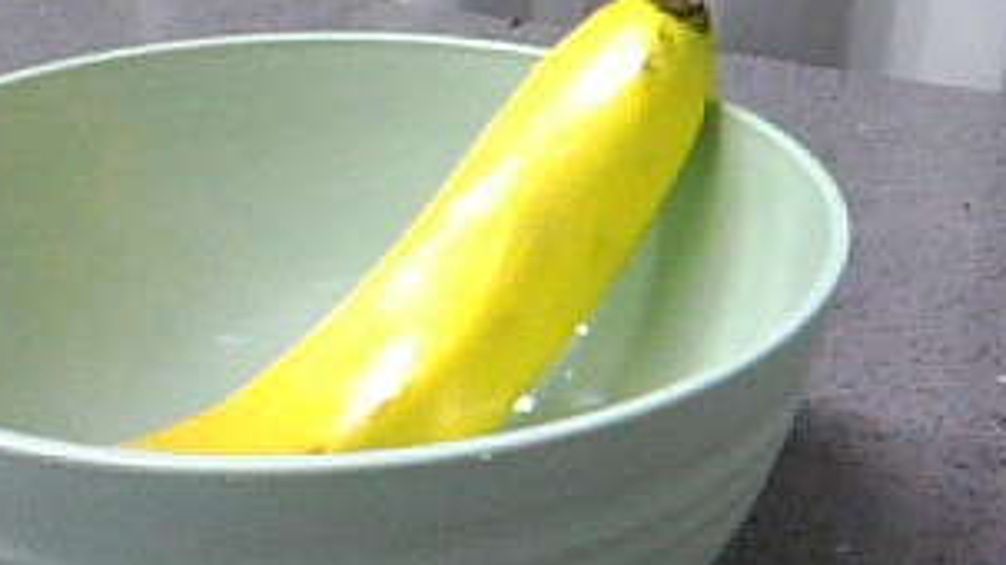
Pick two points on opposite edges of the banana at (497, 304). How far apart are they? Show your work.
Real size ≈ 4.3 cm
Edges: (416, 217), (550, 360)
Size in pixels = √((550 − 416)² + (360 − 217)²) = 196 px
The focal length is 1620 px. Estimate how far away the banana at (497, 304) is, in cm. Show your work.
Distance = focal length × real size / size in pixels = 1620 × 4.3 / 196 = 35.5 cm
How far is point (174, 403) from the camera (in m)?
0.38
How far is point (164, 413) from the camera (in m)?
0.38
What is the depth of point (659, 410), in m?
0.24
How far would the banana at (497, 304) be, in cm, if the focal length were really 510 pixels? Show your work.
Distance = focal length × real size / size in pixels = 510 × 4.3 / 196 = 11.2 cm
